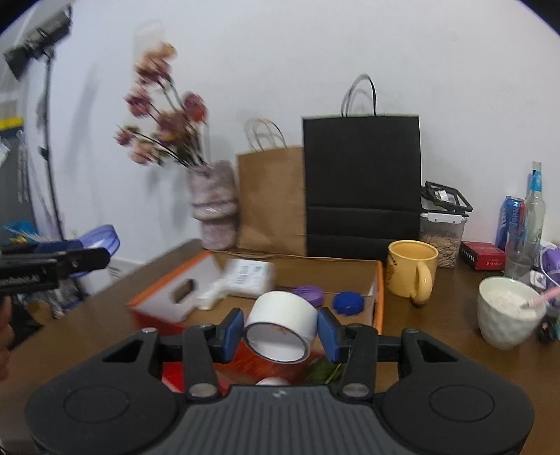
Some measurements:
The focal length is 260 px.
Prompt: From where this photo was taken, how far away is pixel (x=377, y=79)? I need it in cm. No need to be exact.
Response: roughly 50 centimetres

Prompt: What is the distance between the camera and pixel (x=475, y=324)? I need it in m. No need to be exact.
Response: roughly 0.32 metres

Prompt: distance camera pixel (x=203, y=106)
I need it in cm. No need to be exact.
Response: roughly 51 centimetres

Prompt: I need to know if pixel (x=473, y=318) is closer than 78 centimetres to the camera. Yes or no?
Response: yes

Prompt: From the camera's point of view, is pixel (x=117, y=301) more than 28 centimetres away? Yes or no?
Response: yes

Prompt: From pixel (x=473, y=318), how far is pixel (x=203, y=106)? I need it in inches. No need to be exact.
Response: roughly 27 inches

